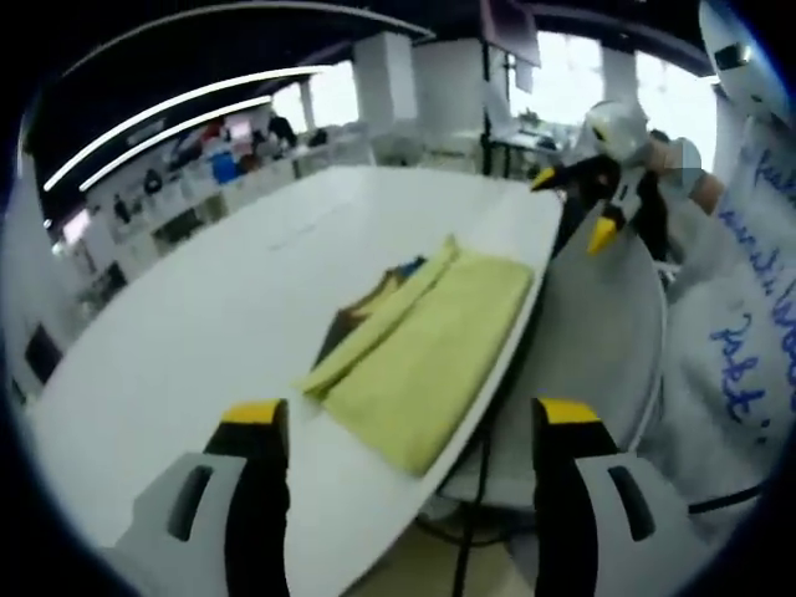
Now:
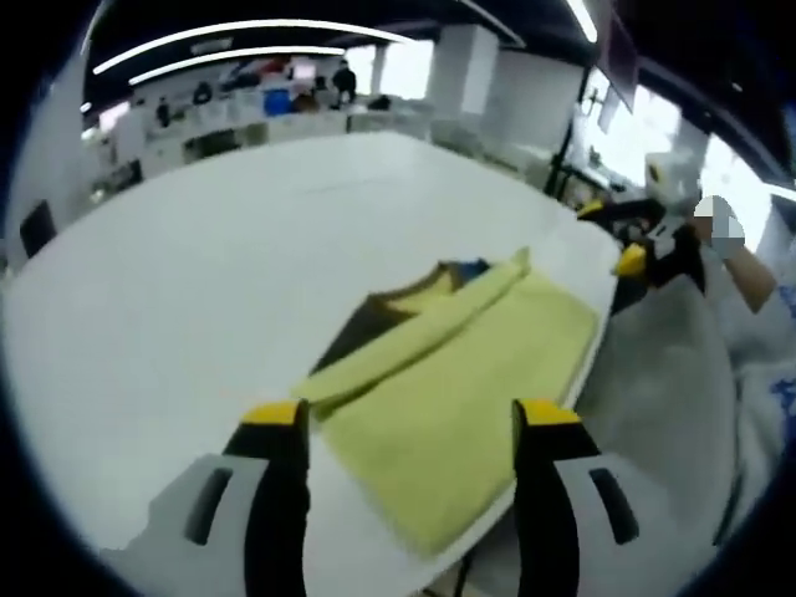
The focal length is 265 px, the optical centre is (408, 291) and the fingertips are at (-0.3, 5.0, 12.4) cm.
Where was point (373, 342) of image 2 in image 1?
[342, 343]
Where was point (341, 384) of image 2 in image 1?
[325, 374]
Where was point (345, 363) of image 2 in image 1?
[326, 362]
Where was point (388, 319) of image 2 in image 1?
[353, 323]
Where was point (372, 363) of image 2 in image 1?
[343, 357]
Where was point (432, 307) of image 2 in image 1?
[382, 306]
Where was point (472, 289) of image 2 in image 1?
[411, 282]
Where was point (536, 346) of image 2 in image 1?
[473, 309]
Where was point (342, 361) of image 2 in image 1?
[325, 360]
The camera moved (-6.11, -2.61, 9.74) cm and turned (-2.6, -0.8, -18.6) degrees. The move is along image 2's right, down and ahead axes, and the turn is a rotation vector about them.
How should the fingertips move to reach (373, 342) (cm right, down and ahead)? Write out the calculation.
Match in image 1: (342, 343)
Lens distortion: too large to triangulate
Estimated depth ≈ 23.9 cm
Right of the camera = (x − centre x) × depth ÷ focal length = (373 − 408) × 23.9 ÷ 265 = -3.2 cm
Down from the camera = (y − centre y) × depth ÷ focal length = (342 − 291) × 23.9 ÷ 265 = 4.6 cm
Offset = (right, down, depth) − fingertips = (-3.2, 4.6, 23.9) − (-0.3, 5.0, 12.4) = (-2.9, -0.4, 11.5) cm
Would the fingertips close on that exact spot? no
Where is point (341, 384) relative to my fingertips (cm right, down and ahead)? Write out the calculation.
Match in image 1: (325, 374)
Lens distortion: small
Corrected for the turn = (325, 374) rotated by (2.6, 0.8, 18.6) degrees = (310, 331)
Shift in y = 331 − 384 = -53 px
Pixels from centre = 331 − 291 = 40 px
Depth = (focal length × move down − pixels from centre × move ahead) ÷ shift = (265 × (-2.61) − 40 × 9.74) ÷ (-53) = (-691.65 − 389.6) ÷ (-53) = -1081.25 ÷ (-53) = 20.4 cm
Right of the camera ≈ -5.5 cm
Down from the camera ≈ 7.7 cm
Offset = (right, down, depth) − fingertips = (-5.5, 7.7, 20.4) − (-0.3, 5.0, 12.4) = (-5.2, 2.7, 8.0) cm
Would the fingertips close on that exact spot? no
